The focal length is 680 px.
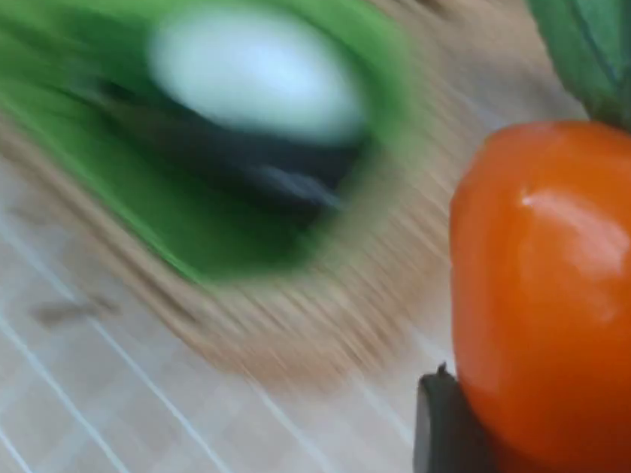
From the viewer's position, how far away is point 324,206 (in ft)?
1.13

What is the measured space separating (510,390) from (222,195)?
0.28 meters

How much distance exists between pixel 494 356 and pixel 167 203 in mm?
249

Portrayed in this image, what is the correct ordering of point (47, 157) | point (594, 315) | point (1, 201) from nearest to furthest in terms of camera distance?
1. point (594, 315)
2. point (47, 157)
3. point (1, 201)

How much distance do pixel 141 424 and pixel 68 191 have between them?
147 millimetres

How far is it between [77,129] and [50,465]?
0.19 meters

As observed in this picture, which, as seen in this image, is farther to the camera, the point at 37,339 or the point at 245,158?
the point at 37,339

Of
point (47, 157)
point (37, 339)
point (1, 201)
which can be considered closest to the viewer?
point (47, 157)

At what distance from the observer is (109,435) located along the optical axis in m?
0.38

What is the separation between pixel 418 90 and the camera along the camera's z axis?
13.14 inches

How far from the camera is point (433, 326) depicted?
1.240 ft

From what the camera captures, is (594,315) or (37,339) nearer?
(594,315)

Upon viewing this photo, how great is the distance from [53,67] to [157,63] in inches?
2.16

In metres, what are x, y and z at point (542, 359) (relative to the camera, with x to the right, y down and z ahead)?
(0.030, 0.016, 0.091)

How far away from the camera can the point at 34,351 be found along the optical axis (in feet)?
1.32

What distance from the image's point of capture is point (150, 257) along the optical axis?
0.926 ft

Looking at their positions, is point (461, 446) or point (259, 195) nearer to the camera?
point (461, 446)

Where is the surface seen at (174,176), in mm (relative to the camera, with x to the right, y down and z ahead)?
(-74, -31, 353)

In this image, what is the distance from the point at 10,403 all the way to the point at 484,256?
0.37 meters

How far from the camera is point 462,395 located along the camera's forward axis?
0.332 feet

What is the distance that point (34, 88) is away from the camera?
351 mm

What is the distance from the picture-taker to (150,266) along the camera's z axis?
0.28 m

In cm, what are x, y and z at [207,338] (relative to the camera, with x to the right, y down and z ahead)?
(-4.5, 4.2, 27.8)
